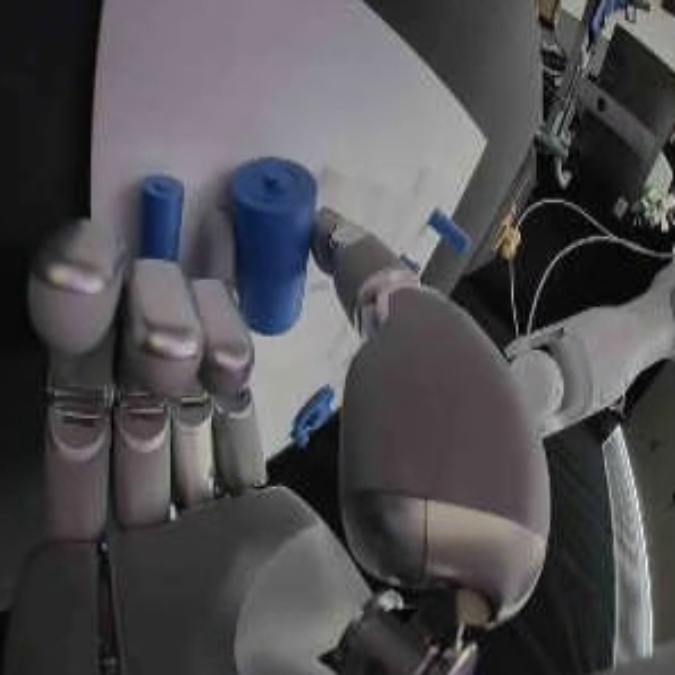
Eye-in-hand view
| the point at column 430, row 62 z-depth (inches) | 6.3 |
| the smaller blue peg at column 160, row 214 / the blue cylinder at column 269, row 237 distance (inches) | 1.6 |
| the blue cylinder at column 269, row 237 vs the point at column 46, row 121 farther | blue cylinder at column 269, row 237 |
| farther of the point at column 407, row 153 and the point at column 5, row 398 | point at column 407, row 153 |
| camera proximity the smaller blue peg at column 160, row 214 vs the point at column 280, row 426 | smaller blue peg at column 160, row 214 |
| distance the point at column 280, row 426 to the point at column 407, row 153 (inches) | 10.0 |
